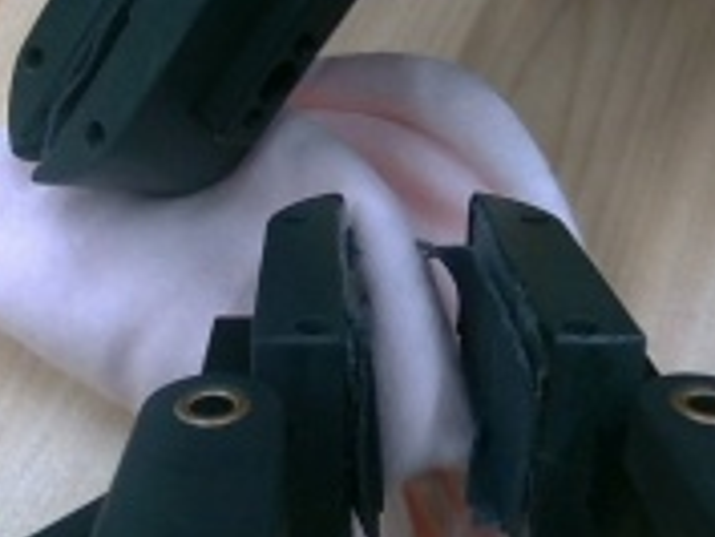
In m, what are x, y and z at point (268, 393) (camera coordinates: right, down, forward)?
(-0.007, 0.010, 0.067)

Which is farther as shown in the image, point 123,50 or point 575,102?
point 575,102

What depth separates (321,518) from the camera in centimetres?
7.0

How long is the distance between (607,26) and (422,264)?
0.085 m

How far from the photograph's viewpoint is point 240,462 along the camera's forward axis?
60 mm

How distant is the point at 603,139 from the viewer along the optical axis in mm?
147

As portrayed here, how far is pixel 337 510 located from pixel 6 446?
0.074 metres

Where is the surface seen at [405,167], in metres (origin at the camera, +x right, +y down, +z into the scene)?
(0.006, -0.012, 0.109)

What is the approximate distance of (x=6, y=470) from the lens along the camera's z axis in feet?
0.406

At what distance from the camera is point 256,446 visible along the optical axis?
0.062 m

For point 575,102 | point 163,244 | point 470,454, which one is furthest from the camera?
point 575,102

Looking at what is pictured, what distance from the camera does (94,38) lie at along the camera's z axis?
0.322 feet

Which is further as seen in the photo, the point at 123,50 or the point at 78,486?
the point at 78,486

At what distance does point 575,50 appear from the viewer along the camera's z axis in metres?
0.156

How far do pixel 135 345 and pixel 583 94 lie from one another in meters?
0.090

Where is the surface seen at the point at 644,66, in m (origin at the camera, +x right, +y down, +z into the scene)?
(0.050, -0.035, 0.153)

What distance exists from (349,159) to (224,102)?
0.017 meters

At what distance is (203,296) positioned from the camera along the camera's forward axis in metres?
0.102

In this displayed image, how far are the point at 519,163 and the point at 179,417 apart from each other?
6.1 centimetres

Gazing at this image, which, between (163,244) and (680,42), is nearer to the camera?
(163,244)

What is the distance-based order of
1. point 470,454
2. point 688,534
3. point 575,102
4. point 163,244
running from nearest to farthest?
1. point 688,534
2. point 470,454
3. point 163,244
4. point 575,102

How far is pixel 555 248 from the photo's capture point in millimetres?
83
